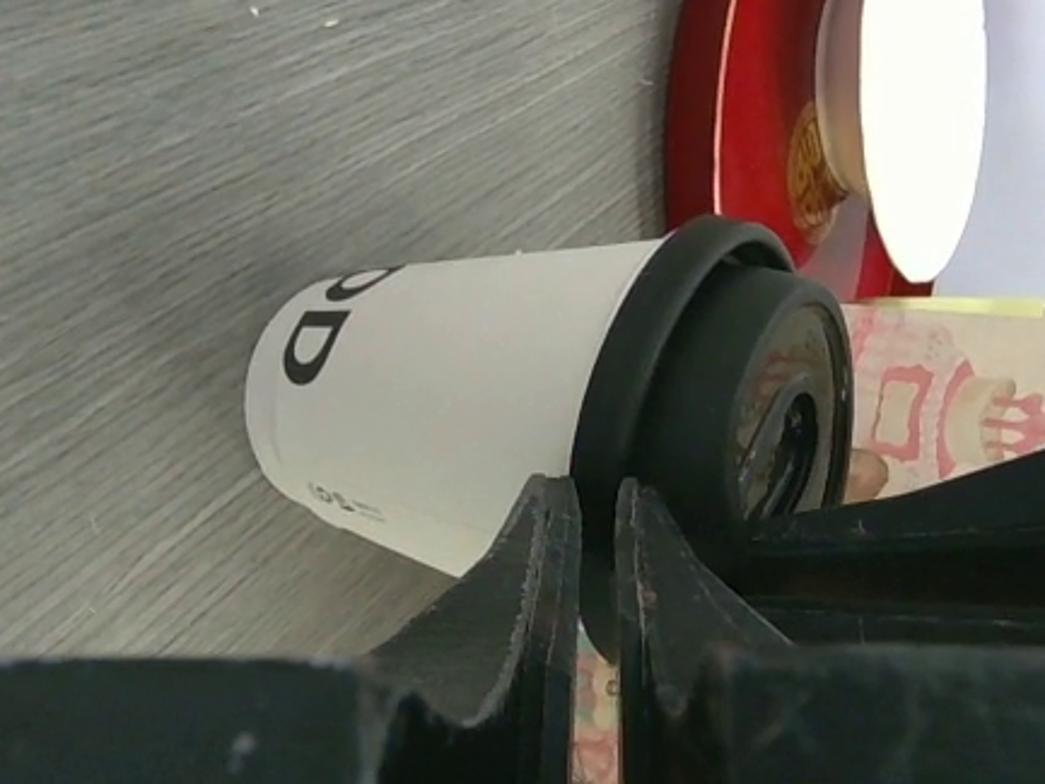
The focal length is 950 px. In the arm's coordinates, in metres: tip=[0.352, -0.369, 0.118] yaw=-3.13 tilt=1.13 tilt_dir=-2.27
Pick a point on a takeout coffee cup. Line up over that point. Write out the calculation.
Takeout coffee cup: at (674, 360)
Going straight down, the gripper lands at: (194, 436)
Gap right in the image ≈ 0.015 m
Gap up in the image ≈ 0.022 m
Image right, in the arm's axes = (cos(yaw), sin(yaw)) = (cos(-3.13), sin(-3.13)) = (-1.000, -0.012)
Image up, in the arm's axes = (-sin(yaw), cos(yaw)) = (0.012, -1.000)
Move = gap right · image right + gap up · image up = 0.015 · (-1.000, -0.012) + 0.022 · (0.012, -1.000) = (-0.015, -0.022) m
Target = tip + move = (0.352, -0.369) + (-0.015, -0.022) = (0.337, -0.391) m
Distance to move = √((-0.015)² + (-0.022)²) = 0.027 m
Lined up before the move (within 0.02 m)? 0.027 ≥ 0.02, so no
